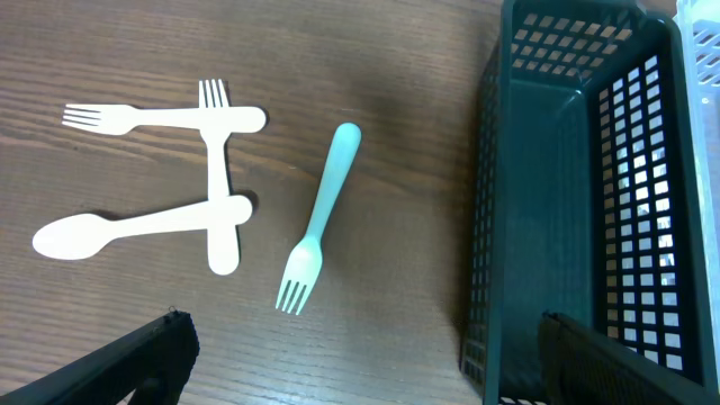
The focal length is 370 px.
Determine whether the white plastic fork seen at (101, 118) is positioned to the right of the gripper in the frame. Answer yes or no.
Answer:
No
Determine whether the white spoon seen at (73, 236) is positioned to the right of the gripper in the frame. Answer yes or no.
Answer:
No
how far forward along the gripper's pointing direction is the white plastic fork seen at (101, 118) relative to the finger tips
[cm]
Answer:
22.9
Robot, how far forward along the gripper's pointing direction is the white spoon seen at (73, 236) from your fingertips (cm)?
Answer:
16.0
